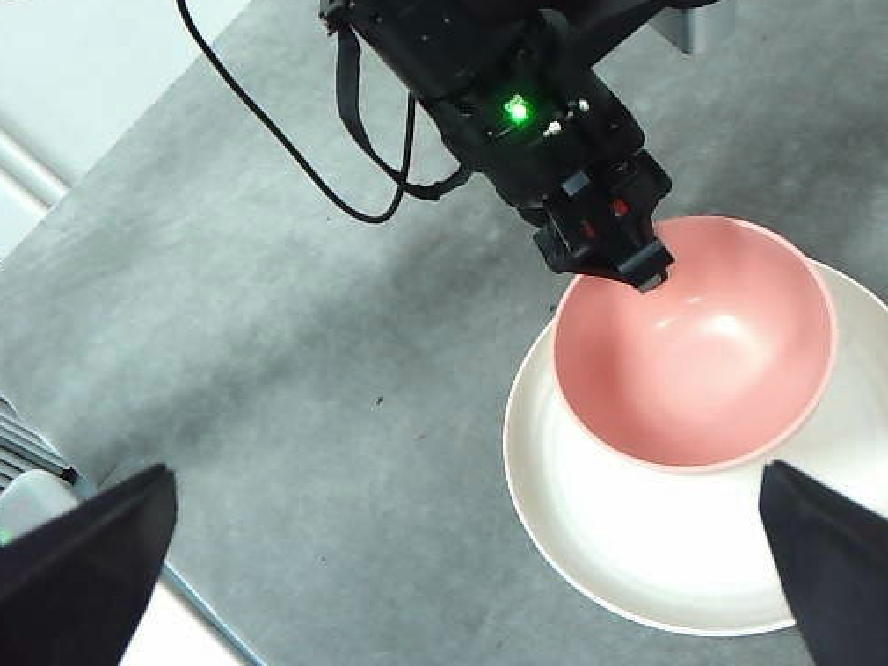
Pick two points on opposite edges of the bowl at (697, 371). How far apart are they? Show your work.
Physical span ≈ 12.2 cm
Edges: (582, 424), (817, 269)
Apparent span = sqrt((817 - 582)^2 + (424 - 269)^2) = 282 px
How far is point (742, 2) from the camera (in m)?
0.568
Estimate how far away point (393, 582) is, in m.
0.426
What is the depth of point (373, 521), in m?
0.451
